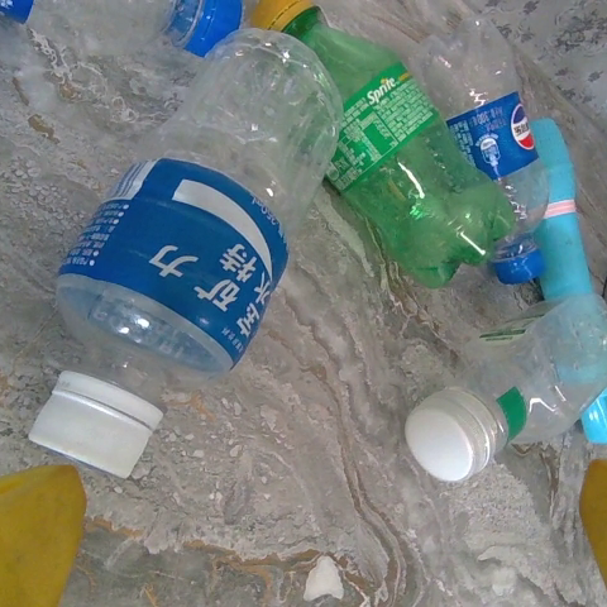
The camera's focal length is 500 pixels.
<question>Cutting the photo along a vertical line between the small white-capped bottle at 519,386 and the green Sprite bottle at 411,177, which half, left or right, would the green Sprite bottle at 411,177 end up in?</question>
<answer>left</answer>
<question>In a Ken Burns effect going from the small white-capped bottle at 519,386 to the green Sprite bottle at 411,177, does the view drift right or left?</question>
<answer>left</answer>
